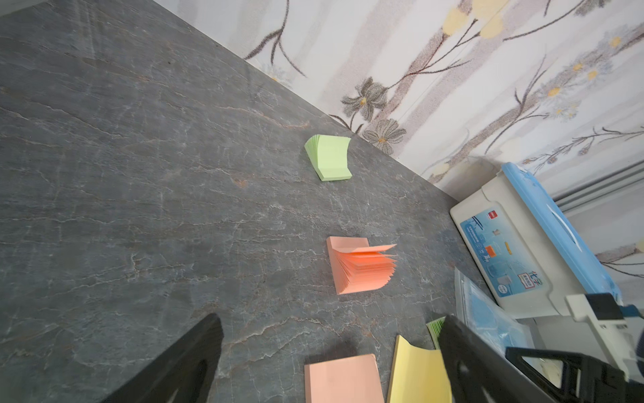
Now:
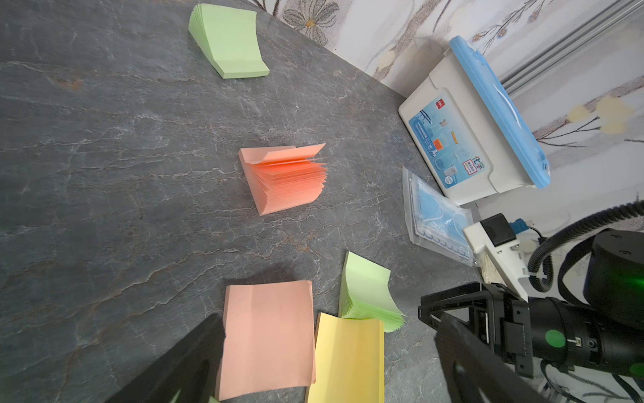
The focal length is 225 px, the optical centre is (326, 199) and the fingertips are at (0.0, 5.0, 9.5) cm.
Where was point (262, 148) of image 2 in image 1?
[344, 237]
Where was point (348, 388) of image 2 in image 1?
out of view
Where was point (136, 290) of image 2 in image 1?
[254, 340]
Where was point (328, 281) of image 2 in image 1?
[386, 372]
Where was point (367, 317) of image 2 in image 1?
out of view
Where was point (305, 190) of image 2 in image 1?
[376, 280]
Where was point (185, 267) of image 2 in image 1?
[285, 329]
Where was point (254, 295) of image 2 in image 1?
[329, 370]
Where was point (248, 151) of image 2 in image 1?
[335, 239]
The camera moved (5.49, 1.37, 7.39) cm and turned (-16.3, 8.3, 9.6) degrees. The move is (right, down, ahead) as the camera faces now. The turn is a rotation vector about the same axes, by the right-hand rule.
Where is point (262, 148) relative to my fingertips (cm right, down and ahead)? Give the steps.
In image 1: (344, 237)
Lens distortion: small
With the camera's turn undone = (344, 237) rotated by (16.3, -8.3, -9.6) degrees = (312, 172)
Shift in x = 312 - 262 = 50 px
Pixels from centre = 312 - 326 = -14 px
Depth = (focal length * move right - pixels from centre * move ahead) / shift = (225 * 5.49 - (-14) * 7.39) / 50 = (1235.25 - (-103.46)) / 50 = 1338.71 / 50 = 26.8 cm
Right of the camera ≈ -7.7 cm
Down from the camera ≈ -5.7 cm
Offset = (right, down, depth) - fingertips = (-7.7, -5.7, 26.8) - (0.0, 5.0, 9.5) = (-7.7, -10.7, 17.3) cm
Between the fingers? no
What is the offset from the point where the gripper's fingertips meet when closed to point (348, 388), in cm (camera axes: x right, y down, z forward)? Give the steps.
In image 1: out of view, so can't triangulate
Depth ≈ 20.3 cm
Right of the camera ≈ 1.9 cm
Down from the camera ≈ 15.9 cm
Offset = (right, down, depth) - fingertips = (1.9, 15.9, 20.3) - (0.0, 5.0, 9.5) = (1.9, 10.9, 10.8) cm
Between the fingers? no
